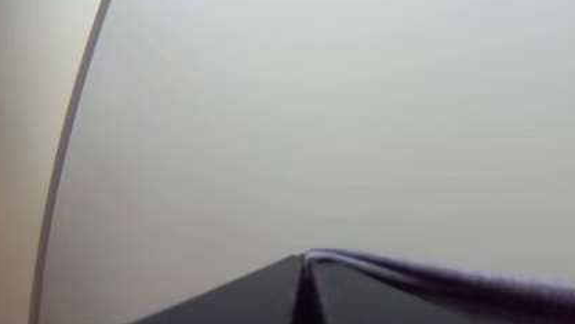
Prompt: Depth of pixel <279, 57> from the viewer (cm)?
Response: 79.2 centimeters.

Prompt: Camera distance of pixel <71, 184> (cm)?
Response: 87.7 centimeters.

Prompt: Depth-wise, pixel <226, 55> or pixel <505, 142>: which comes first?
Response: Pixel <505, 142>.

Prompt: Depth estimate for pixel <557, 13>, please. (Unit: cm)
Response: 67.4 centimeters.

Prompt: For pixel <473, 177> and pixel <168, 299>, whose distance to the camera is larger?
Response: Pixel <168, 299>.

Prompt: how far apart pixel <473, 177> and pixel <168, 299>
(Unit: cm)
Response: 54.6 centimeters.

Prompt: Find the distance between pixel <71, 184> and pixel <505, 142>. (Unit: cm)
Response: 79.3 centimeters.

